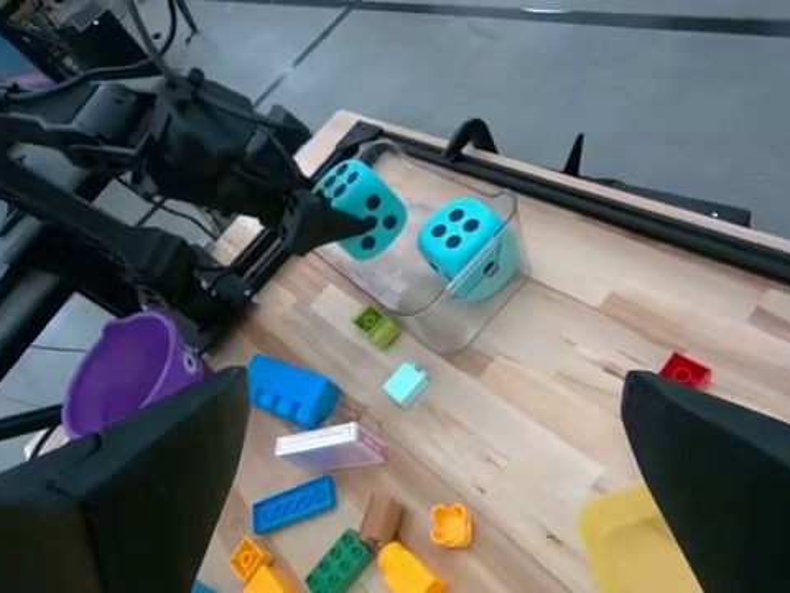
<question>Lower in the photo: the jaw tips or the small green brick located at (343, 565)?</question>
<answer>the small green brick located at (343, 565)</answer>
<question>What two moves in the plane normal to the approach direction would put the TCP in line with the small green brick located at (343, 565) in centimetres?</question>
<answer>5.4 cm left and 34.7 cm down</answer>
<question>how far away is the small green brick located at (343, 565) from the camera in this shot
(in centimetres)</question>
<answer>49.2 cm</answer>
